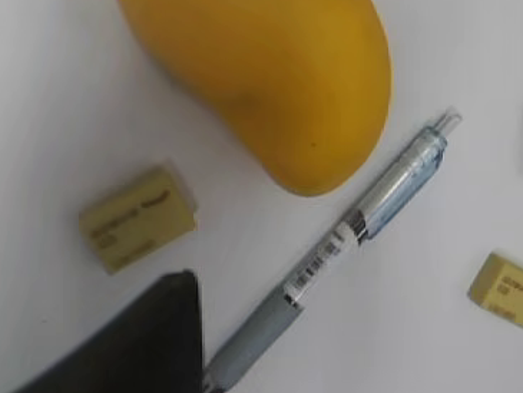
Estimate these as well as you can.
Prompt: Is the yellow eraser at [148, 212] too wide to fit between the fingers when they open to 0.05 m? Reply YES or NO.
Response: NO

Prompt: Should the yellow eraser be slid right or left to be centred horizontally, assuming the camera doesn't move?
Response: right

